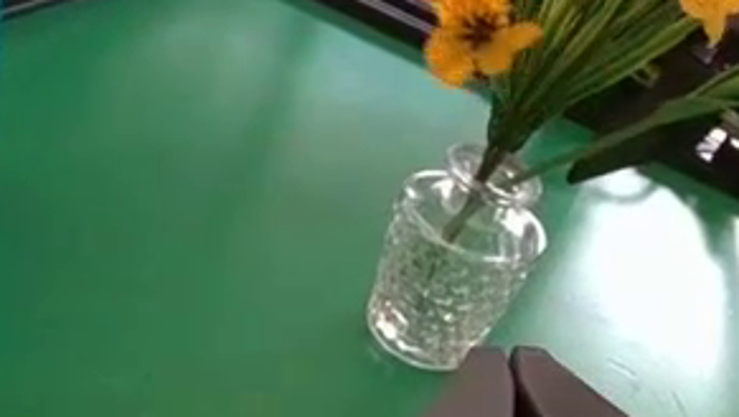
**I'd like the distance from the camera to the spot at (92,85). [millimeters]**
about 545 mm

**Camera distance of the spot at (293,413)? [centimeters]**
about 36.3 cm

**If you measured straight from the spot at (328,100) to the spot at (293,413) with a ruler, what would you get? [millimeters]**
about 318 mm

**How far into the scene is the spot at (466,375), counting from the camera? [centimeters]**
about 9.5 cm

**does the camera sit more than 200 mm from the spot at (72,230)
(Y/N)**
Y

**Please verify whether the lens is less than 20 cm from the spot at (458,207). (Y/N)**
N

